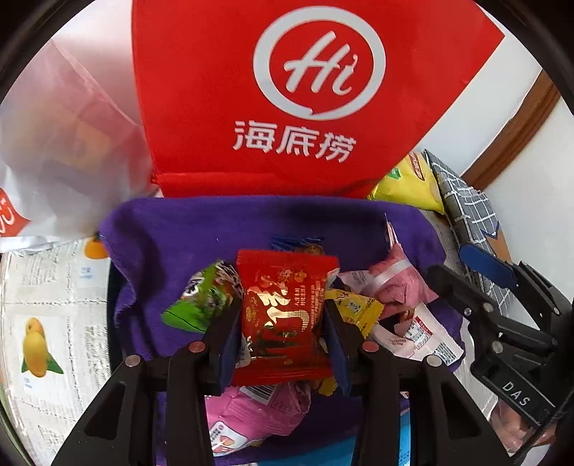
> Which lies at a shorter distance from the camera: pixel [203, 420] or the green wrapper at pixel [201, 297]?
Pretty sure it's pixel [203, 420].
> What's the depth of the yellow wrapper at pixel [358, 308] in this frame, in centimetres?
Estimated at 12.7 cm.
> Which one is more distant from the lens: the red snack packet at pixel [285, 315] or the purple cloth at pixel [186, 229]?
The purple cloth is further away.
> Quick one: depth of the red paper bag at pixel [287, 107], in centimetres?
Roughly 12.4 cm from the viewpoint.
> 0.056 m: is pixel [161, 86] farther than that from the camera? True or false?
True.
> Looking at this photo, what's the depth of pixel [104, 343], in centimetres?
About 12.9 cm from the camera.
